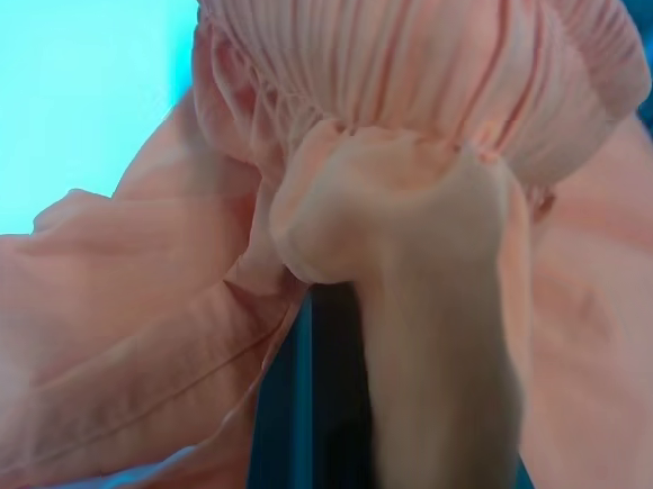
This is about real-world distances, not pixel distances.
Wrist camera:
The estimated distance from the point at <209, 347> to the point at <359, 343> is 4 cm.
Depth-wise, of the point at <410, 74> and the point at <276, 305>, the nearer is the point at <410, 74>.
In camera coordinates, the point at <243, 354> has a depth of 9 cm.
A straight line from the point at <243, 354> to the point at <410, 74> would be 6 cm long.
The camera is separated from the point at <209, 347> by 9 cm.
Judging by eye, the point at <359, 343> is 7 cm from the camera.
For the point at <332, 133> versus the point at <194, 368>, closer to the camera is the point at <332, 133>.
